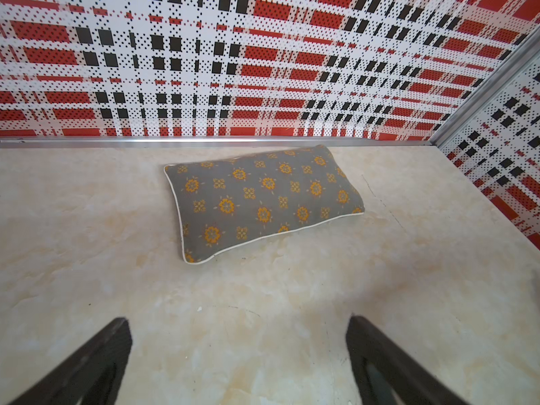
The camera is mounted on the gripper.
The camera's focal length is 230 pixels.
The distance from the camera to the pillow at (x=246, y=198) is 14.6 in.
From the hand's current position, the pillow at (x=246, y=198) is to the right.
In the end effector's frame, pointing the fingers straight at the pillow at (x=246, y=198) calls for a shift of 0.6 in to the right and 3.0 in down.
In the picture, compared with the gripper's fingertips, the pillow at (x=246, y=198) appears higher.
